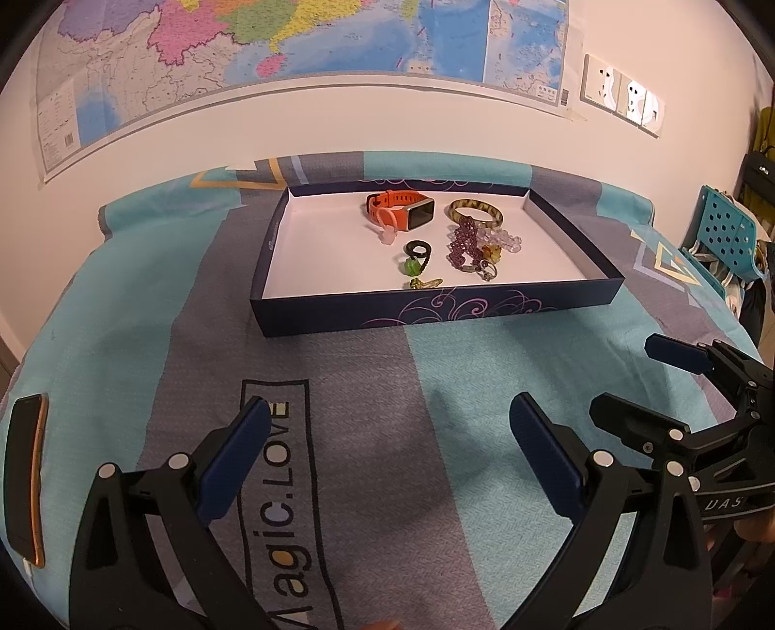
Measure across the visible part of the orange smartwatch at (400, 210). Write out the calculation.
Actual size ≈ 6.5 cm
Opposite edges: (367, 210), (433, 210)
Size in pixels = 433 - 367 = 66 px
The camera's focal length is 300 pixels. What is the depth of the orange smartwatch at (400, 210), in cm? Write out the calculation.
Depth = focal length × actual size / size in pixels = 300 × 6.5 / 66 = 29.5 cm
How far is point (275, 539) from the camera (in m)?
0.096
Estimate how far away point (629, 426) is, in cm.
9.0
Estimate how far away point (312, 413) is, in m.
0.148
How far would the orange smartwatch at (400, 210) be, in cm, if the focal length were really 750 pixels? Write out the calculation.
Depth = focal length × actual size / size in pixels = 750 × 6.5 / 66 = 73.9 cm
